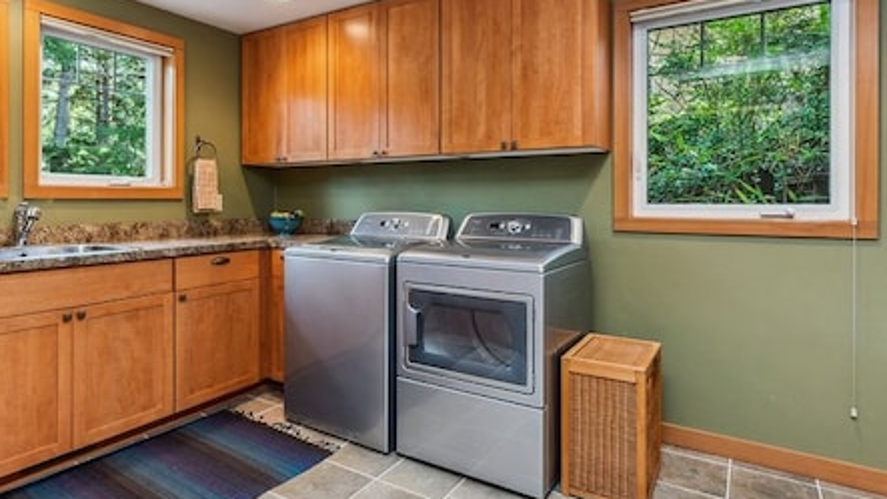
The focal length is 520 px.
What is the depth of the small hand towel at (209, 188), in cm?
342.7
